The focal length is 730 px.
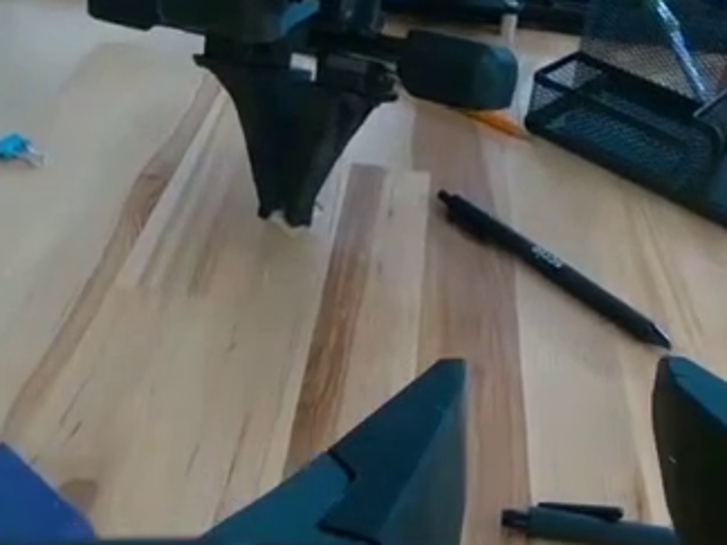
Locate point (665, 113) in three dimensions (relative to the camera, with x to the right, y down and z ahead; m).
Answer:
(0.194, -0.103, 0.443)

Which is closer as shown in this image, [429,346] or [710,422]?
[710,422]

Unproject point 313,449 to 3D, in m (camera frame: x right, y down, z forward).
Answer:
(-0.017, 0.064, 0.272)

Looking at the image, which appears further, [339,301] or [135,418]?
[339,301]

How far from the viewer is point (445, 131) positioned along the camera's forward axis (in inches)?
17.51

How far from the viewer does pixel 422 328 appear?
1.044 ft

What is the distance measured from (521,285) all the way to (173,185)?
0.601 ft

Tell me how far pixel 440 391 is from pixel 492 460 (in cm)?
18.9

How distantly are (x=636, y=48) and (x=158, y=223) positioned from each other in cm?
29.8

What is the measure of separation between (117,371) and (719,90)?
356mm

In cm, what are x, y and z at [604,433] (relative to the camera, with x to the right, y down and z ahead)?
(9.4, 6.4, 27.5)

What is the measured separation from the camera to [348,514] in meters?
0.062

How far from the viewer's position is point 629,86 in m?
0.452

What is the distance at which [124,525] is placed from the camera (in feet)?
0.823

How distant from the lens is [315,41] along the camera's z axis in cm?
32.4

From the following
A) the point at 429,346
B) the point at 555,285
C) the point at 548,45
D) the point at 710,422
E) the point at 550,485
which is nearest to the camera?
the point at 710,422

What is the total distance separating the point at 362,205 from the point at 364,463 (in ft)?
1.038

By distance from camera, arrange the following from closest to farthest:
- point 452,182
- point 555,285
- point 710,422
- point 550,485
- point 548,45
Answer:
1. point 710,422
2. point 550,485
3. point 555,285
4. point 452,182
5. point 548,45

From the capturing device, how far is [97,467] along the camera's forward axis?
0.877ft

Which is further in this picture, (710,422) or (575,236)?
(575,236)

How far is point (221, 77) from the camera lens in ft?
1.066

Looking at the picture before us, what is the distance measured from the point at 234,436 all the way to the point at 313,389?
3.4 cm

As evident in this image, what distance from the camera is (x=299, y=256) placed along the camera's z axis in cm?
35.2
